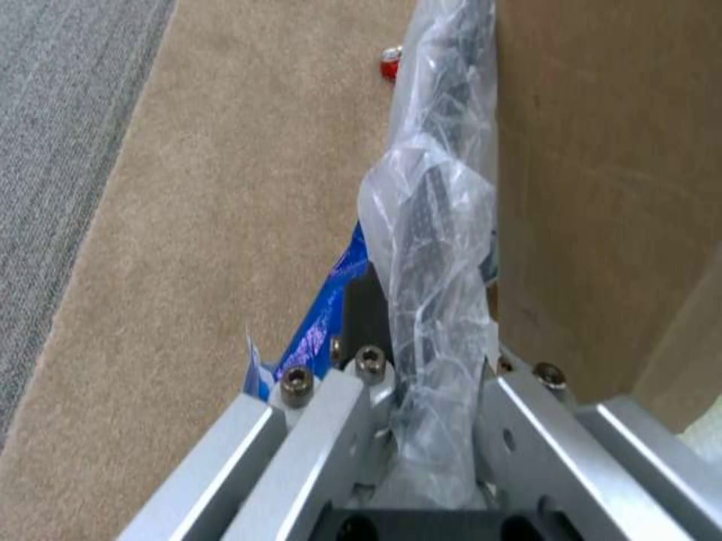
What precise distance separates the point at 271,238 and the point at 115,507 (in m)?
0.273

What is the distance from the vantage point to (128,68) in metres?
0.552

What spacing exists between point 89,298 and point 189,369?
0.450 feet

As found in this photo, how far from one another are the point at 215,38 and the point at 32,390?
44.4cm

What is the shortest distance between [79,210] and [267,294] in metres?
0.256

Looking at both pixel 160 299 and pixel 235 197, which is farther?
pixel 235 197

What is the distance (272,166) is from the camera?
519 millimetres

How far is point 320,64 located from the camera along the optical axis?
597 mm

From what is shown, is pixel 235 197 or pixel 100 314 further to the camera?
pixel 235 197

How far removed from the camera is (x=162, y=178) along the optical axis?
0.489m

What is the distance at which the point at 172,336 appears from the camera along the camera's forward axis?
420 millimetres

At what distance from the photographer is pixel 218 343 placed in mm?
425

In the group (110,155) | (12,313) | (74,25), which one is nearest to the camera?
(12,313)

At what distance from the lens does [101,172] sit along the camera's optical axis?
484mm

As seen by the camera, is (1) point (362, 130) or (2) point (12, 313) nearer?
(2) point (12, 313)

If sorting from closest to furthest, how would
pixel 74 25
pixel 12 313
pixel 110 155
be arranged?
pixel 12 313, pixel 110 155, pixel 74 25

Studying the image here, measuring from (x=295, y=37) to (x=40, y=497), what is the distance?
565 mm

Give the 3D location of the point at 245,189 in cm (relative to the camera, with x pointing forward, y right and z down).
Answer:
(50.0, -15.8, -8.4)

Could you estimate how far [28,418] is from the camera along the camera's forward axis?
1.218ft

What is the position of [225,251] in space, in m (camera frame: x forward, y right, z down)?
(0.465, -0.173, -0.020)

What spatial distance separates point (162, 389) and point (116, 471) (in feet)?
0.231

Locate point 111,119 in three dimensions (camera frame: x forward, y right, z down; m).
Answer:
(0.517, -0.355, -0.164)

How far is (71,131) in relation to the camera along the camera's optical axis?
0.500 m
